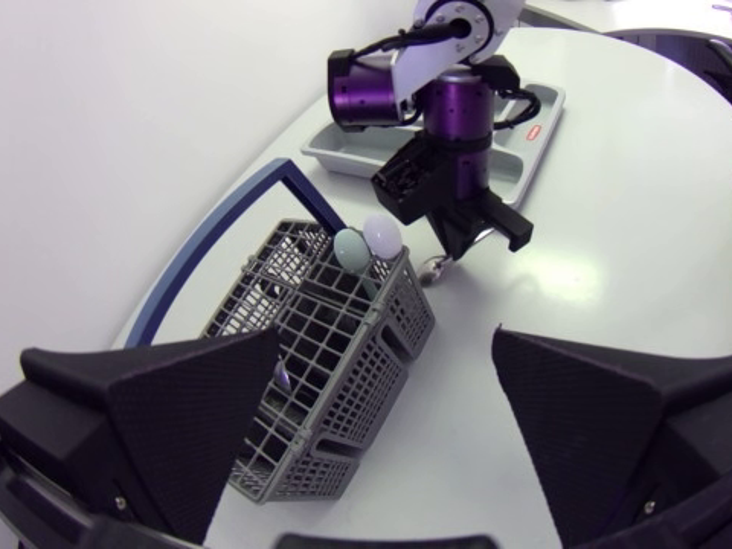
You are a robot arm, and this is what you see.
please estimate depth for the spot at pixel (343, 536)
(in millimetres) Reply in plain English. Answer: In this image, the depth of the spot at pixel (343, 536) is roughly 252 millimetres.
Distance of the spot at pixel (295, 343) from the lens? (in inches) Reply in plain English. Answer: The camera sees the spot at pixel (295, 343) at a depth of 9.6 inches.
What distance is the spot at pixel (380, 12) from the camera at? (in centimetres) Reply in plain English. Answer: Seen from the camera, the spot at pixel (380, 12) lies at a depth of 84.0 centimetres.
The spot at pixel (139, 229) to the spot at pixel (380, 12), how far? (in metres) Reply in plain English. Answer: A string stretched from the spot at pixel (139, 229) to the spot at pixel (380, 12) would measure 0.906 metres.
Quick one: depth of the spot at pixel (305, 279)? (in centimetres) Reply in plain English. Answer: The range from the camera to the spot at pixel (305, 279) is 27.2 centimetres.
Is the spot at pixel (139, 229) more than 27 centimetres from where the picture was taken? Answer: yes
